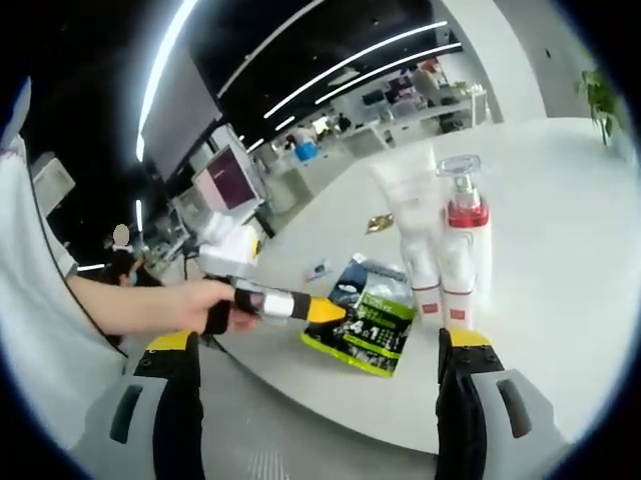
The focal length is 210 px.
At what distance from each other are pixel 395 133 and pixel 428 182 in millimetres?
2405

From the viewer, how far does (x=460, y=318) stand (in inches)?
5.90

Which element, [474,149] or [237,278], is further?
[474,149]

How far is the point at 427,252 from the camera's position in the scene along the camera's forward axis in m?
0.151

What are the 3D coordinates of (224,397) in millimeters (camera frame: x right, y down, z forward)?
(-148, 251, 246)

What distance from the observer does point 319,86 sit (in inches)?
146.85

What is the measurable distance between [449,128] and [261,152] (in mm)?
3924

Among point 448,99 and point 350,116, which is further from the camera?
point 350,116

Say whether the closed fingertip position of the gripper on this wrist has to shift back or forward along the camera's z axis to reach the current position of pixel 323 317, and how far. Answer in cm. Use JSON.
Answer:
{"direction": "forward", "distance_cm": 10.6}

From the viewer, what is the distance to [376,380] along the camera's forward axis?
186 mm

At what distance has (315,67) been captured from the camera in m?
3.277

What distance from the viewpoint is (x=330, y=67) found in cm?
334.5

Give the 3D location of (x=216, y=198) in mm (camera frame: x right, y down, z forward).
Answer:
(-425, -178, 811)

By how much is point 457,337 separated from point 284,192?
3661 millimetres

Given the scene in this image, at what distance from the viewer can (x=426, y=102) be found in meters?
2.865

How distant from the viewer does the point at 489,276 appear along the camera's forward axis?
15.7 centimetres

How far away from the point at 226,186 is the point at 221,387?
0.692 m

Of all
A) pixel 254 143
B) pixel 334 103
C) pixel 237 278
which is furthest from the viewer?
pixel 254 143

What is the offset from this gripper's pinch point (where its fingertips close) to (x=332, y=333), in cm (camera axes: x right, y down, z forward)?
(0.6, 5.8, 11.4)

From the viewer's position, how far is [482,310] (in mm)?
177

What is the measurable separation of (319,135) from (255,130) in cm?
146.6

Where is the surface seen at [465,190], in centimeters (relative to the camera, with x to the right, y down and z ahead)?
(11.3, -3.9, 13.1)

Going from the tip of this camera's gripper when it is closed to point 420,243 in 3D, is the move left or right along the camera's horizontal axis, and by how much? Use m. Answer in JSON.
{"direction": "right", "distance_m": 0.070}

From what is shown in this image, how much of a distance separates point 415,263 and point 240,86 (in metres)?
4.482

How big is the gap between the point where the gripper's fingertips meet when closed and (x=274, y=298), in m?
0.108

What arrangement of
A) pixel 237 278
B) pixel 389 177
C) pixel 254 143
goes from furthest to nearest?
pixel 254 143, pixel 237 278, pixel 389 177

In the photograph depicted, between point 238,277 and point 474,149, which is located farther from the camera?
point 474,149
